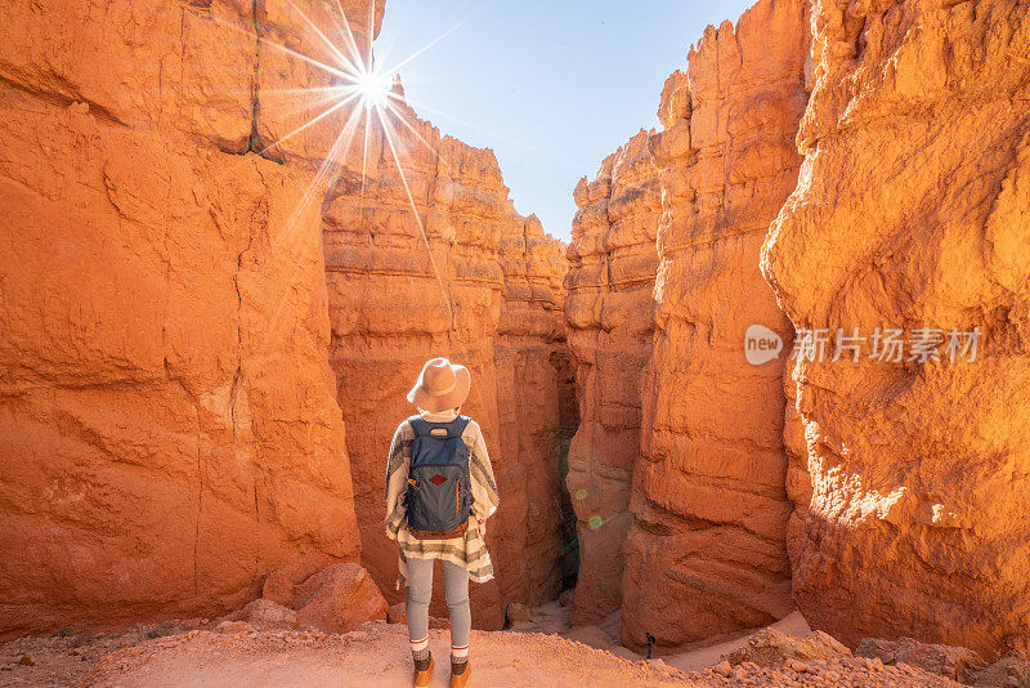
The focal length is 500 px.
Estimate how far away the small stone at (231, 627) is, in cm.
336.8
